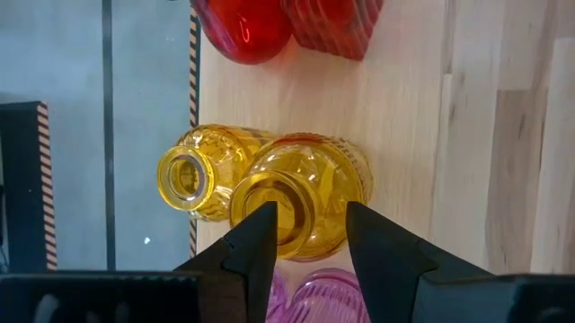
[request] How far left/right, up/down and in/out from the fingertips is the yellow vase at (202, 166)?
[reply] 0.057 m left; 0.001 m up; 0.049 m forward
